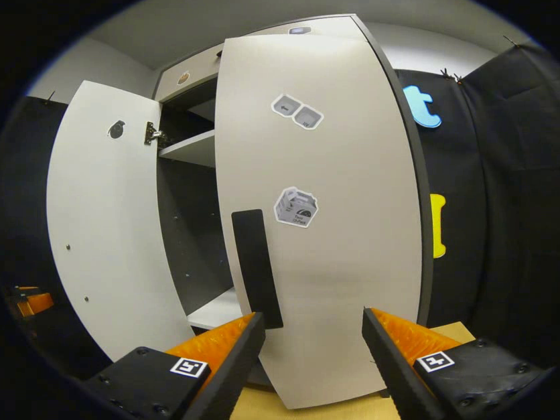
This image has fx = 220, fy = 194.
Point to a shelf, then give the depth in m.
(191, 149), 0.446 m

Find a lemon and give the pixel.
The camera can't see the lemon from here.

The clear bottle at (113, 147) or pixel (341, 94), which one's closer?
No clear bottle in view, so I can't say.

